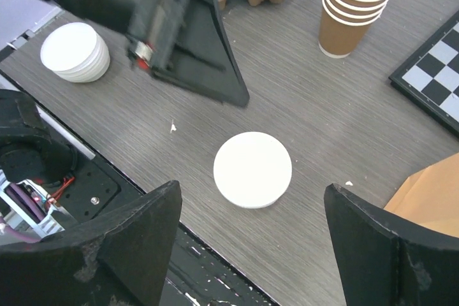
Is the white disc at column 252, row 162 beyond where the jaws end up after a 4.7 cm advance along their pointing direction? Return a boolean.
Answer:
true
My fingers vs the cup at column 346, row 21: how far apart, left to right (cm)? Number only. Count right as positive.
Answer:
+12.7
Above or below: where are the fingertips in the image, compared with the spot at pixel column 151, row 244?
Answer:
above
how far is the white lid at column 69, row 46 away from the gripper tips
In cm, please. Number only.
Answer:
44.1
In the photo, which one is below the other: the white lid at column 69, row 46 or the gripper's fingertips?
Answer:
the gripper's fingertips
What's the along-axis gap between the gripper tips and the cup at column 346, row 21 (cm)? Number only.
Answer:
30.5
